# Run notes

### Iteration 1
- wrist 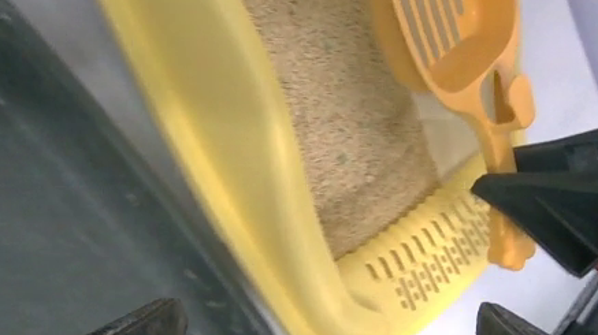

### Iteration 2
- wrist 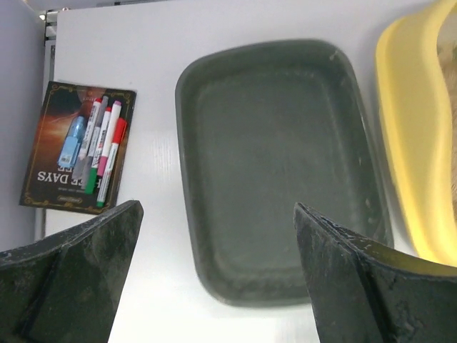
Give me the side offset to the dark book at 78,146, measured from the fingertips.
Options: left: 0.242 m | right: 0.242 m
left: 0.242 m

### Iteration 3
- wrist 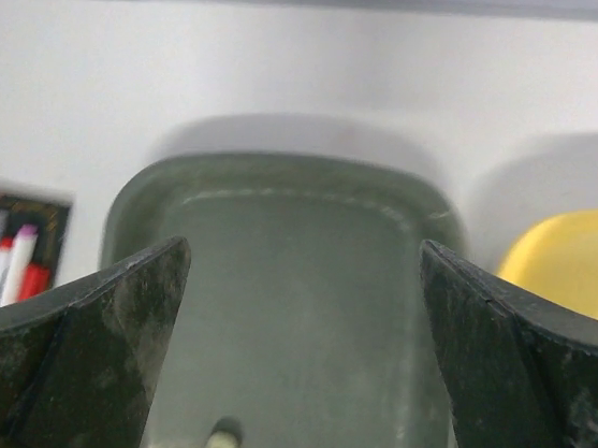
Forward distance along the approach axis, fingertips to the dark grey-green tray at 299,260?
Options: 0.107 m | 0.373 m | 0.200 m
0.107 m

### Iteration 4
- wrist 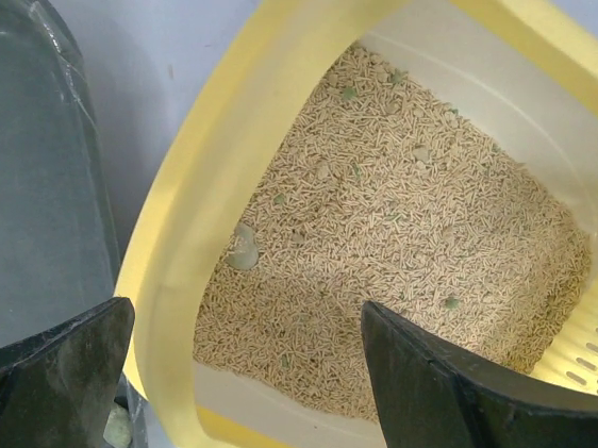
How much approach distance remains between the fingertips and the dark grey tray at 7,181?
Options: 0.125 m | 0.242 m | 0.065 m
0.125 m
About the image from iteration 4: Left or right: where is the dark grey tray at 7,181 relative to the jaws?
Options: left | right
left
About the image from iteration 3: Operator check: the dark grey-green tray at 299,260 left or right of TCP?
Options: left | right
left
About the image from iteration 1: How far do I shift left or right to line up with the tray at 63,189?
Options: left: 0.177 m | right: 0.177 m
left: 0.177 m
